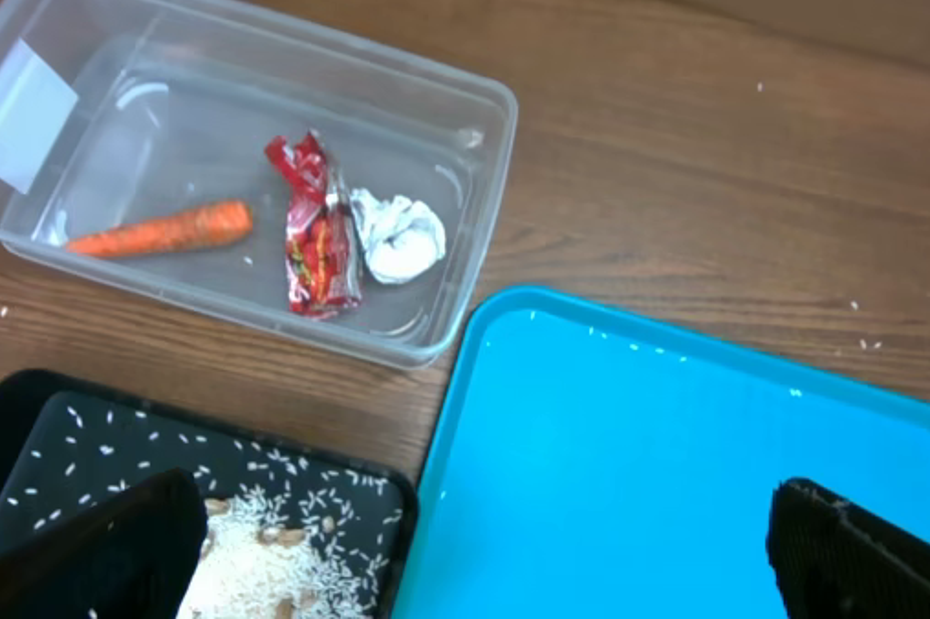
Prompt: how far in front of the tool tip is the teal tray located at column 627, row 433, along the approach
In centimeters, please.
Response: 27.4

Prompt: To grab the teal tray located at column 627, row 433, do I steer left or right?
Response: right

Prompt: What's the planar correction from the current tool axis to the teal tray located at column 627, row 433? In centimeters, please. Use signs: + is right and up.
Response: [10.2, -21.3]

